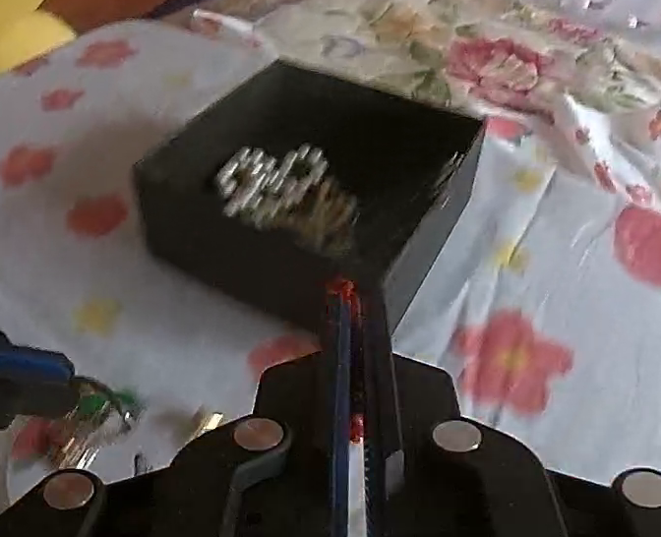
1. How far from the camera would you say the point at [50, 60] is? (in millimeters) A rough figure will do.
around 442 millimetres
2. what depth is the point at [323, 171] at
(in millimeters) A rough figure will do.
around 320 millimetres
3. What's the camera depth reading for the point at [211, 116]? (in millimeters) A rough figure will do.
around 296 millimetres
